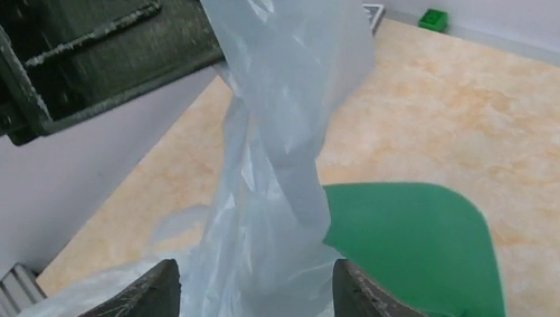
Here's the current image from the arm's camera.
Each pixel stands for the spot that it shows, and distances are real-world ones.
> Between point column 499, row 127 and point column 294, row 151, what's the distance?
Roughly 56.0 centimetres in a straight line.
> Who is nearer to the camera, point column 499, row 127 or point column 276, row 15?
Point column 276, row 15 is the nearer one.
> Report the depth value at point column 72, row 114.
16.5 centimetres.
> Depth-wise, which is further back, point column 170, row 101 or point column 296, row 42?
Point column 170, row 101, by depth.
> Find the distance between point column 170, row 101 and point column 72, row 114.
That's roughly 75.9 centimetres.
